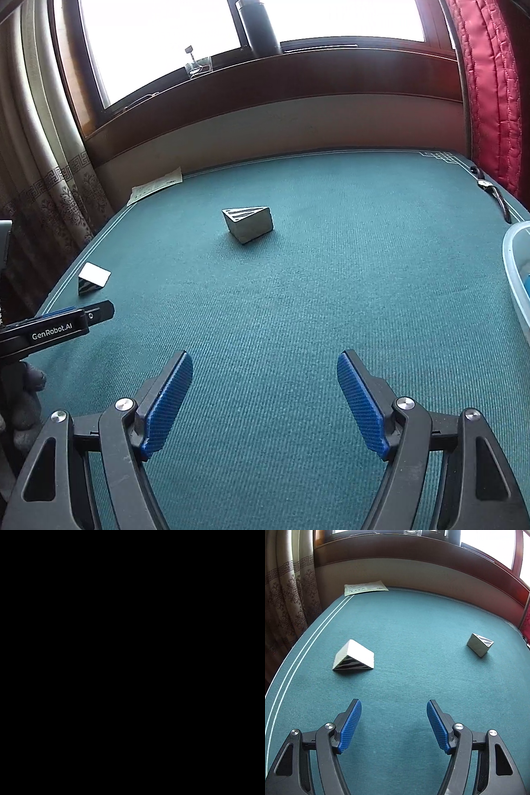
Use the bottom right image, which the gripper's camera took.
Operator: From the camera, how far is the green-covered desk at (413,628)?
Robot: 9.4 in
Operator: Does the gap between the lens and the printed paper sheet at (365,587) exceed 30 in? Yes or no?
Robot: no
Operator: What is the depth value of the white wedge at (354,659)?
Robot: 5.8 in
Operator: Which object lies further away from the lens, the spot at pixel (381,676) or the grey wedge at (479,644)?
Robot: the grey wedge at (479,644)
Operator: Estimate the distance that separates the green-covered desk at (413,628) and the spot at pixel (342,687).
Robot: 6.7 in
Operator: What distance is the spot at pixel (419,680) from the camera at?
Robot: 6.4 in
